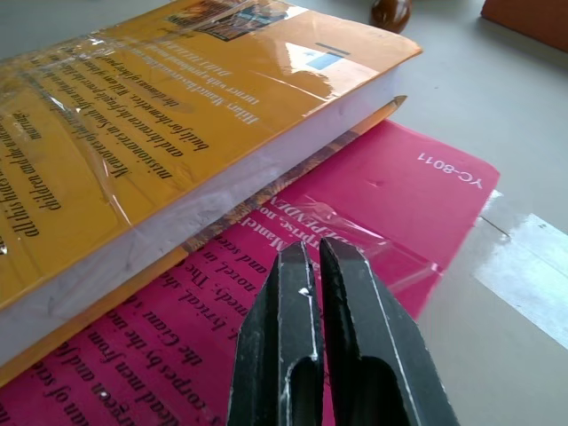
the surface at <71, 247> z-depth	9.5 centimetres
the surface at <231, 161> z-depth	11.3 centimetres
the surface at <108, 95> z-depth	14.5 centimetres
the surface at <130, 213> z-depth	10.3 centimetres
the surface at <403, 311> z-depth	6.7 centimetres
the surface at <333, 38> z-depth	16.9 centimetres
